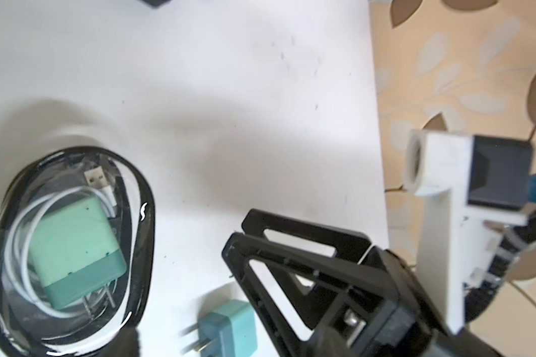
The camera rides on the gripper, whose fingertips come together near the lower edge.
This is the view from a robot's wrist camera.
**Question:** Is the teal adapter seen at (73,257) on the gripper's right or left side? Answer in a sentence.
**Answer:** That's left.

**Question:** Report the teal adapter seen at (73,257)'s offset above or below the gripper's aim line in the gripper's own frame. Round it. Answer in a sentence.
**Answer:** Go 4 centimetres down.

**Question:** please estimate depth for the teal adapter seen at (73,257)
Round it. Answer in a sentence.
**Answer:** I'd estimate 18 centimetres.

